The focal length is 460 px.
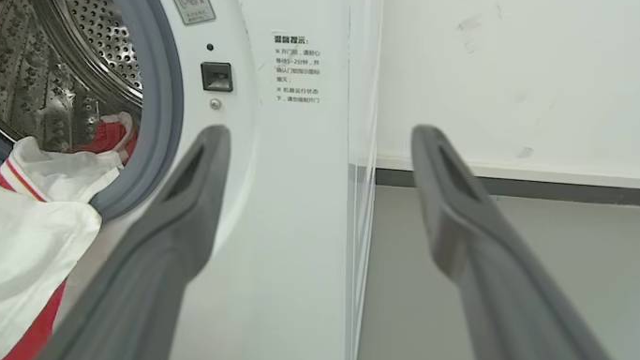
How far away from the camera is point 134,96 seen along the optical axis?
2.654 ft

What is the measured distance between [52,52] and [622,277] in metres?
1.047

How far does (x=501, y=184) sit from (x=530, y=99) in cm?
19.6

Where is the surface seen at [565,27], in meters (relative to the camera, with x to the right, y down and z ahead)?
(0.446, -0.276, 0.814)

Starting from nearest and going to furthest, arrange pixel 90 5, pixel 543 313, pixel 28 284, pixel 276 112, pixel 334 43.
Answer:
pixel 543 313 < pixel 334 43 < pixel 276 112 < pixel 28 284 < pixel 90 5

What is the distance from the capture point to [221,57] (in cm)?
32.8

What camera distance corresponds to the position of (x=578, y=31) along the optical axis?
0.813m

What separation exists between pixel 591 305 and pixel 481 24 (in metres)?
0.510

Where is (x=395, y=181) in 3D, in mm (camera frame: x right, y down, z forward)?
(168, 0, 1050)

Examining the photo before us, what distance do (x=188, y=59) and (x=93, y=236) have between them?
0.594 ft

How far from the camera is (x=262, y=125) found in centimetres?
33.1

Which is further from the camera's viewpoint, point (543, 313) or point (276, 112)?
point (276, 112)

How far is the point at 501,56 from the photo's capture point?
33.91 inches

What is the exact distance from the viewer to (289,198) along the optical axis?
36.4 cm

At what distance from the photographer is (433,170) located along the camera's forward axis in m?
0.099

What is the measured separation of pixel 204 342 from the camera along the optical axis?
486 millimetres

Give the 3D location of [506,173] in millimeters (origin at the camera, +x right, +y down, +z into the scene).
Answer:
(389, -15, 982)

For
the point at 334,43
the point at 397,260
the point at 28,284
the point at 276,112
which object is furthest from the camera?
the point at 397,260

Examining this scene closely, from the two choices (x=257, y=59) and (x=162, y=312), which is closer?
(x=162, y=312)

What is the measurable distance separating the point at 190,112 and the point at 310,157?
10.4cm

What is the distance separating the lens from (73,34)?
0.767 metres

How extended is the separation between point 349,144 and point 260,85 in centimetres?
7.8

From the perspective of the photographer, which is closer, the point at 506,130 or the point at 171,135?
the point at 171,135
